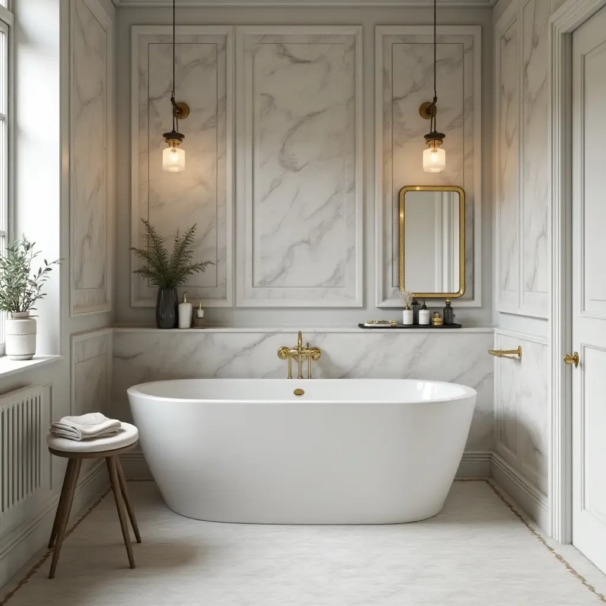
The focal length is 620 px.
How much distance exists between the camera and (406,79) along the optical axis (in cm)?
392

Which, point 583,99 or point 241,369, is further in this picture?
point 241,369

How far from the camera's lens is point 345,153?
394cm

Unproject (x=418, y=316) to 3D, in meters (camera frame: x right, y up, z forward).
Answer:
(0.73, -0.09, 3.91)

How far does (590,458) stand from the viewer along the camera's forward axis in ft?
8.75

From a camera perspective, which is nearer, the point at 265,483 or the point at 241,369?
the point at 265,483

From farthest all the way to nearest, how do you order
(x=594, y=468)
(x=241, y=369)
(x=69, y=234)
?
1. (x=241, y=369)
2. (x=69, y=234)
3. (x=594, y=468)

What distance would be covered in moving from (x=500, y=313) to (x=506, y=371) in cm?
40

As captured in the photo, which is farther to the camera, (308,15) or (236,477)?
(308,15)

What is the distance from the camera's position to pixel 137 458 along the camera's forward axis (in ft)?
12.6

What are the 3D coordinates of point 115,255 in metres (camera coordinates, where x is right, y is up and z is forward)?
(-1.20, 0.30, 3.95)

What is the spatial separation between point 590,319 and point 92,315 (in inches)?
101

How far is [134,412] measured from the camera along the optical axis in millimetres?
3158

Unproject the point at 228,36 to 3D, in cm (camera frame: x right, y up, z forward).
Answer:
(-47, 169, 391)

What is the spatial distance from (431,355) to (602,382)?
4.33 ft

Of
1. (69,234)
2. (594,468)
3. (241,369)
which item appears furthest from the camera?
(241,369)

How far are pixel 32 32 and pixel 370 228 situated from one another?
216 cm

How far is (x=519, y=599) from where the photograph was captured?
7.68 ft

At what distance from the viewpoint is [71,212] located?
124 inches

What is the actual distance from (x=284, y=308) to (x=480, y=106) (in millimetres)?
1799

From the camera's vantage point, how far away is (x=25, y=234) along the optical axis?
2.98 meters

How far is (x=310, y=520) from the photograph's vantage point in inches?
121

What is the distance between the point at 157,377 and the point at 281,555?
150 centimetres
